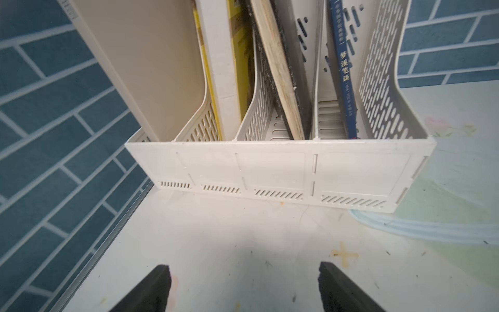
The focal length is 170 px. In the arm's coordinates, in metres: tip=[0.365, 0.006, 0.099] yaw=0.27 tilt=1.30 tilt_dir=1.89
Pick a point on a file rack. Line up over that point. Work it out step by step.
File rack: at (269, 167)
Going straight down, the gripper lands at: (262, 305)
Gap right in the picture: about 0.023 m
Gap up in the picture: about 0.103 m
Picture right, in the arm's axes = (cos(yaw), sin(yaw)) = (cos(0.27), sin(0.27)) = (0.964, 0.267)
Picture up, in the arm's axes = (-sin(yaw), cos(yaw)) = (-0.267, 0.964)
Move = gap right * picture right + gap up * picture up = 0.023 * (0.964, 0.267) + 0.103 * (-0.267, 0.964) = (-0.005, 0.105) m
Goal = tip + move = (0.365, 0.006) + (-0.005, 0.105) = (0.360, 0.111) m
Length of the move = sqrt((-0.005)^2 + 0.105^2) = 0.105 m
Lined up before moving (within 0.02 m)? 0.105 >= 0.02, so no
